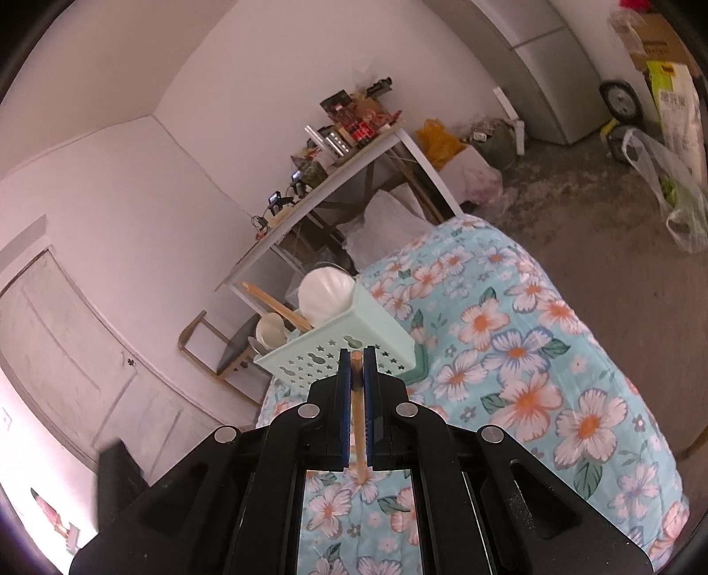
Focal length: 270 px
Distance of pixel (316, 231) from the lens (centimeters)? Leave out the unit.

212.1

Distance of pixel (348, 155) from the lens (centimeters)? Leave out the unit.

122.9

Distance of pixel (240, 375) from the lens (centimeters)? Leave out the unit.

164.7

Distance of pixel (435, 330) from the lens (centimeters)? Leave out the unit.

35.1

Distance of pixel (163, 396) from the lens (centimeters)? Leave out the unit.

129.2

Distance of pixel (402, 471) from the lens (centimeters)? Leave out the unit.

23.0

